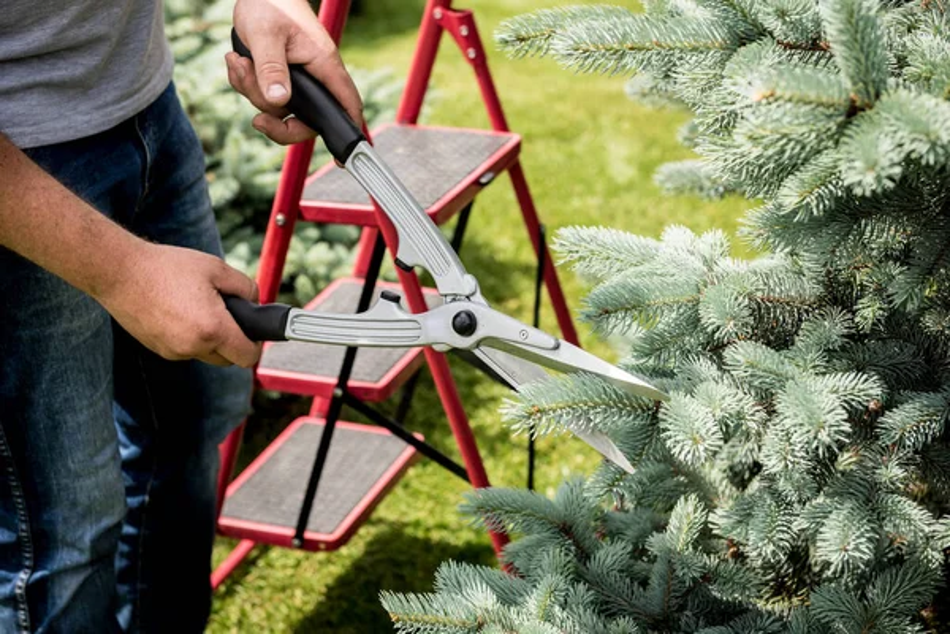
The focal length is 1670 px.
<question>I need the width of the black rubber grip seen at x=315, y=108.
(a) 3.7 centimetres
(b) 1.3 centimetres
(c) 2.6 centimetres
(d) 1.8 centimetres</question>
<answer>(a) 3.7 centimetres</answer>
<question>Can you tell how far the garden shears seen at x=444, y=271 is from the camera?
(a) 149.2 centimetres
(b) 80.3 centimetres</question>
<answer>(a) 149.2 centimetres</answer>
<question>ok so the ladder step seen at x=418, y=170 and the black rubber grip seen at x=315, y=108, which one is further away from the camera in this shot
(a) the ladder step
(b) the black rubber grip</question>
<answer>(a) the ladder step</answer>
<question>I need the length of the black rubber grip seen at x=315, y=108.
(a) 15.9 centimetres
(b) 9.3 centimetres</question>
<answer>(a) 15.9 centimetres</answer>
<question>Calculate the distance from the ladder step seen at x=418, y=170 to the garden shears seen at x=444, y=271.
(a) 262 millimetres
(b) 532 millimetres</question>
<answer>(b) 532 millimetres</answer>
